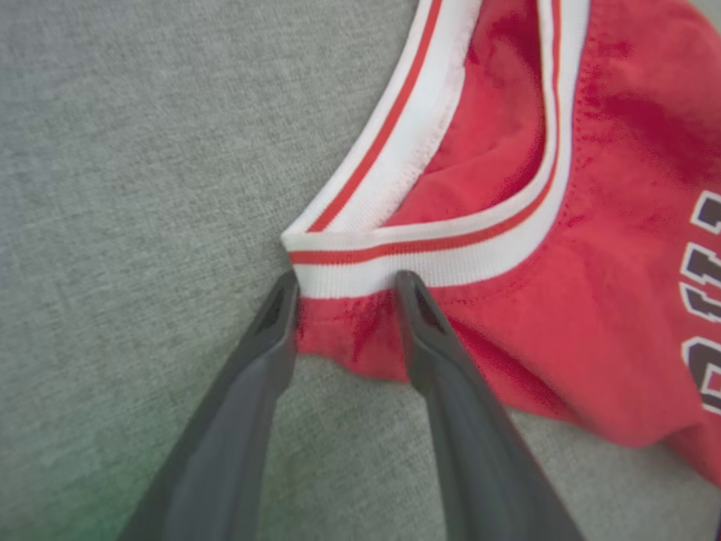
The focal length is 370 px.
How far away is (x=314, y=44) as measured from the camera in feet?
0.37

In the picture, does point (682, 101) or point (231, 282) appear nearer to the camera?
point (231, 282)

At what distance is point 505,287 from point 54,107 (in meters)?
0.13

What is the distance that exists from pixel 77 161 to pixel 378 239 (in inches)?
3.09

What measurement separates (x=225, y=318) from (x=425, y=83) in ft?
0.32

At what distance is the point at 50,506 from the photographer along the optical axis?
0.07m

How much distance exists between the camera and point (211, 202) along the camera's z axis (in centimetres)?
9.2

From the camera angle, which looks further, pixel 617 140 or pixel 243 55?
pixel 617 140

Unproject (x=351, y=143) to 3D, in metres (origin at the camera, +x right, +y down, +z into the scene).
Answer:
(-0.003, -0.039, 0.111)

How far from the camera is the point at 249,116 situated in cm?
10.0

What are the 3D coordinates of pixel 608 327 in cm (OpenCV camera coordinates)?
(7.8, 1.8, 11.9)

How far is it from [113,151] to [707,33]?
0.20 meters

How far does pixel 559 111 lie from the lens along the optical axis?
123mm

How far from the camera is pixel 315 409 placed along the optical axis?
93mm

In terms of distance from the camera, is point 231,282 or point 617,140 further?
point 617,140

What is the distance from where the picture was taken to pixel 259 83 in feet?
0.34

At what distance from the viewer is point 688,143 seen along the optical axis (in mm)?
131

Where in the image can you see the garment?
(607,300)
